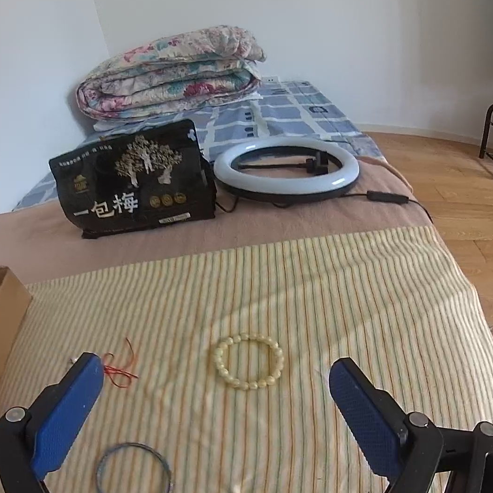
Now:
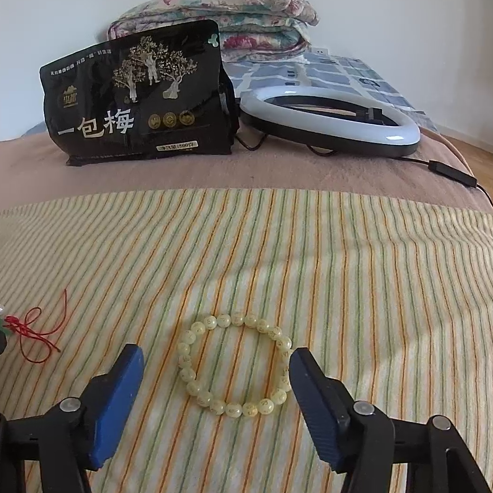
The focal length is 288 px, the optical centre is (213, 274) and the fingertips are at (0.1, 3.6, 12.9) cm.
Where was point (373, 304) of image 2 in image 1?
[324, 313]
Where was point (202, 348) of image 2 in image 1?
[228, 356]
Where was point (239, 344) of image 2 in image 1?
[248, 350]
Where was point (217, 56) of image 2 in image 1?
[196, 147]
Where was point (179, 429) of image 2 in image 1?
[225, 402]
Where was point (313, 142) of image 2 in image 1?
[275, 200]
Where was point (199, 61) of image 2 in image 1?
[183, 153]
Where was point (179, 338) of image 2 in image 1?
[213, 353]
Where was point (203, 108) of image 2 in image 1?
[191, 188]
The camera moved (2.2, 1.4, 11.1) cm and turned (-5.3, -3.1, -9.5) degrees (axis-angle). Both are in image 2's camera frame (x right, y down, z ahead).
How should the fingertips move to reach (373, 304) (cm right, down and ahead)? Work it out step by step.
Match in image 1: (324, 313)
Lens distortion: too large to triangulate
Depth by eye ~ 14.9 cm
Right of the camera ~ 9.3 cm
Down from the camera ~ 1.8 cm
From the fingertips = (right, down, depth) - fingertips = (9.3, 1.8, 14.9) - (0.1, 3.6, 12.9) = (9.2, -1.8, 2.0) cm
Between the fingers? no
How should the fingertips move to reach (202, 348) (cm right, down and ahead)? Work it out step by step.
Match in image 1: (228, 356)
Lens distortion: small
Without the rotation = (228, 356) rotated by (5.3, 3.1, 9.5) degrees = (232, 331)
Parallax in x = 232 - 202 = 30 px
Pixels from centre = 232 - 213 = 19 px
Depth = (focal length * move right - pixels from centre * move ahead) / parallax = (288 * 2.2 - 19 * 11.1) / 30 = (633.6 - 210.9) / 30 = 422.7 / 30 = 14.1 cm
Right of the camera ~ -0.5 cm
Down from the camera ~ 3.8 cm
From the fingertips = (right, down, depth) - fingertips = (-0.5, 3.8, 14.1) - (0.1, 3.6, 12.9) = (-0.6, 0.2, 1.2) cm
Between the fingers? maybe
